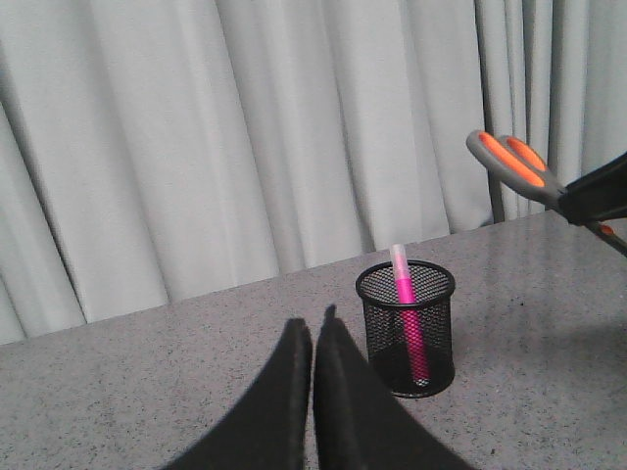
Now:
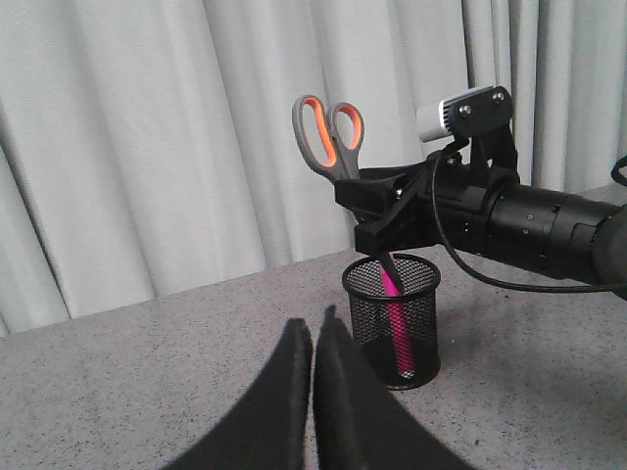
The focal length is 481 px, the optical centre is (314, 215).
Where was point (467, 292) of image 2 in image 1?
[482, 299]
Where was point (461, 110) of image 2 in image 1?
moved
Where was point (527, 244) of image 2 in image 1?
moved
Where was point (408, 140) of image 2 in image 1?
[420, 146]
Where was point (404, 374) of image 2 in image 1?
[418, 382]
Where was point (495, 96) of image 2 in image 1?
moved
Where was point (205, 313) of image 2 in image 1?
[218, 319]
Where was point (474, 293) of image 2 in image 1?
[489, 300]
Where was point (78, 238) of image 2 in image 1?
[95, 243]
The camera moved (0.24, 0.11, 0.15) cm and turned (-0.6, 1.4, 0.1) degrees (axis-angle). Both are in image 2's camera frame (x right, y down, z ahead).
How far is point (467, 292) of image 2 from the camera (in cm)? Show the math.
Match in image 1: (482, 299)
Lens distortion: small
Corrected for the turn = (482, 299) rotated by (0.6, -1.4, -0.1) degrees = (469, 293)
Shift in x = 469 - 467 = 2 px, too small to triangulate
Depth by eye: about 57.8 cm
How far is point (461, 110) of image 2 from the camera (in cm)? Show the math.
Match in image 1: it moved, so can't triangulate
Depth by eye: about 29.4 cm
